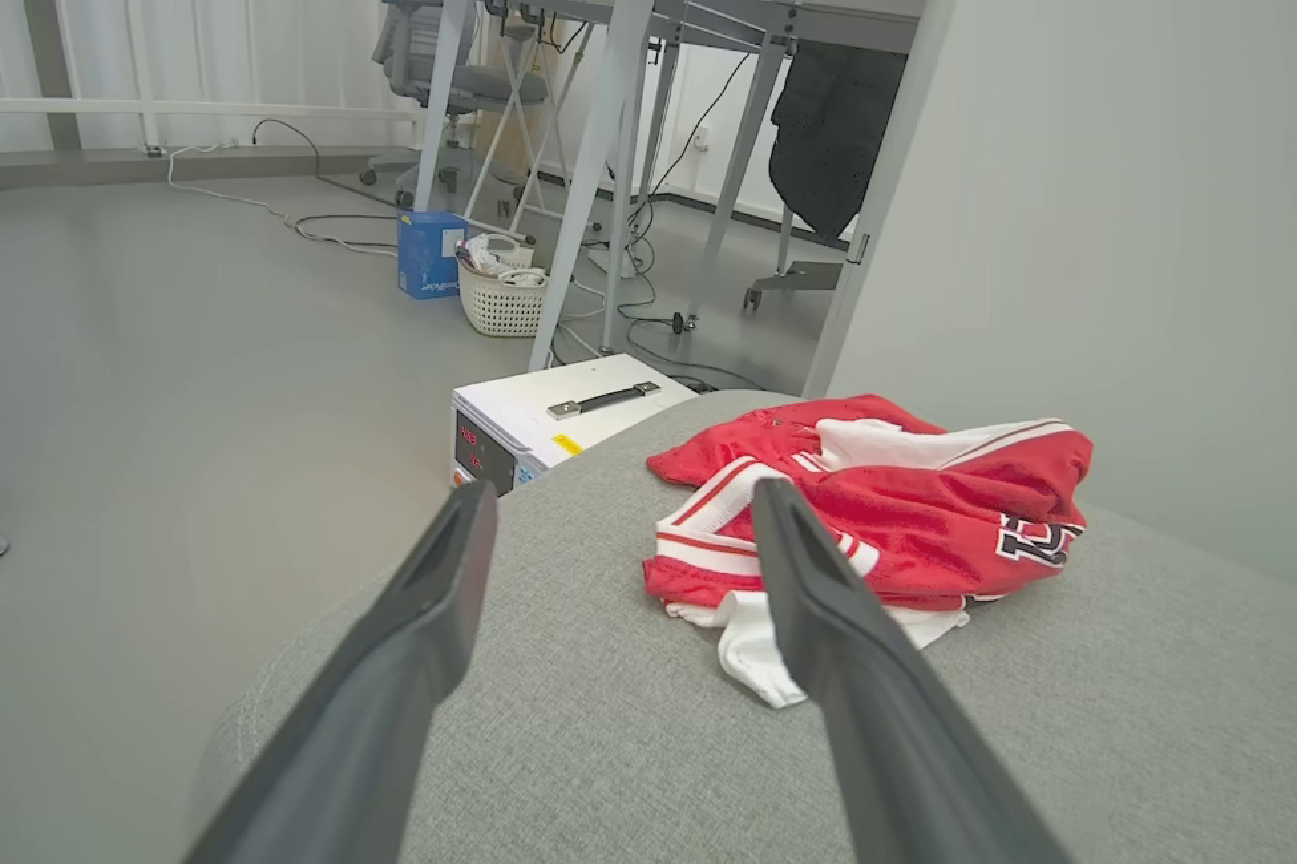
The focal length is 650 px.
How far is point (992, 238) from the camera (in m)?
0.64
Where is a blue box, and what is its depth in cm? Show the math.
Pixel: (429, 230)
Edges: (432, 212), (432, 297)
Size in pixels = 297 - 212 = 85 px
Real size: about 20.2 cm
Distance from the camera = focal length * real size / size in pixels = 650 * 20.2 / 85 = 154.5 cm
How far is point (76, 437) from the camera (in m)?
1.00
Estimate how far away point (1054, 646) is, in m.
0.31
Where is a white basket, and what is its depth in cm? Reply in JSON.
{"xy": [500, 303], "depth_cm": 145.2}
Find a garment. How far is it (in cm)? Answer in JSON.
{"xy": [944, 503], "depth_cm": 31.4}
